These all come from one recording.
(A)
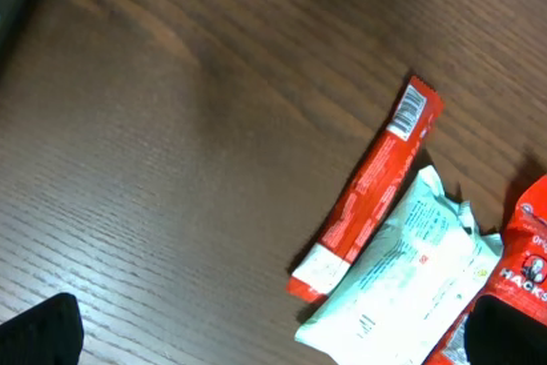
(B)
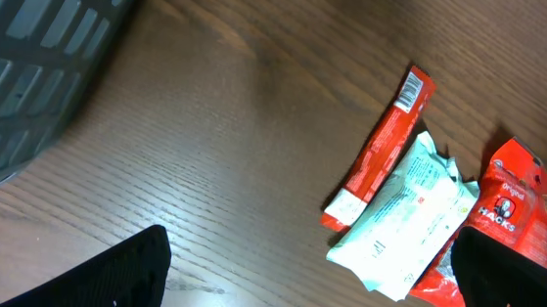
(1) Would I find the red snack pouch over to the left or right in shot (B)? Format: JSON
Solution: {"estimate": "right"}
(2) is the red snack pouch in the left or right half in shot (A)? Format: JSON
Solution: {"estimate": "right"}
